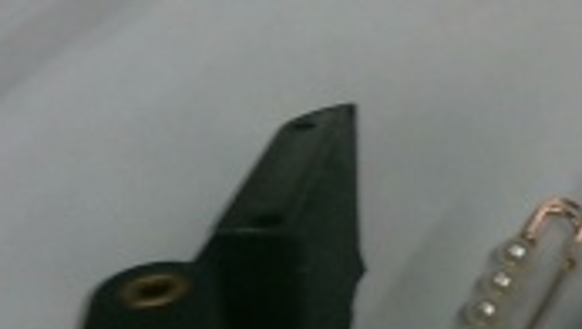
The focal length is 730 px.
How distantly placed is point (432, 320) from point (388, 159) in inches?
1.21

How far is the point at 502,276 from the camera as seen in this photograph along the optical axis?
0.393 feet

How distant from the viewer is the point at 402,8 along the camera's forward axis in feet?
0.49

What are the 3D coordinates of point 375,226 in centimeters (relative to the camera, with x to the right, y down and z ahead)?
(1.5, 1.1, 12.8)

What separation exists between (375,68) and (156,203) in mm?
47

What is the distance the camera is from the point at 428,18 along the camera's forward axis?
0.481 feet

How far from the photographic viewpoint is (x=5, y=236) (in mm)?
137

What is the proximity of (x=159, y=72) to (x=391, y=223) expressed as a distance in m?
0.06

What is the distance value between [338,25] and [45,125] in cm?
5.7

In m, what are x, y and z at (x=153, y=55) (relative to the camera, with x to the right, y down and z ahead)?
(-0.026, -0.021, 0.151)

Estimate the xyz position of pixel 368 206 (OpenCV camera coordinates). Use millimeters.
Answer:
(14, 7, 130)

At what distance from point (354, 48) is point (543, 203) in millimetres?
48

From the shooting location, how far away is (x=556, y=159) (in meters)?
0.13

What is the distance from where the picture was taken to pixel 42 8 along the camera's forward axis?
6.29 inches

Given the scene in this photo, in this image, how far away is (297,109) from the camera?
141 millimetres

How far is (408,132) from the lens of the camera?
13.5 centimetres

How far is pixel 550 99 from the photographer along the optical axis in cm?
13.5
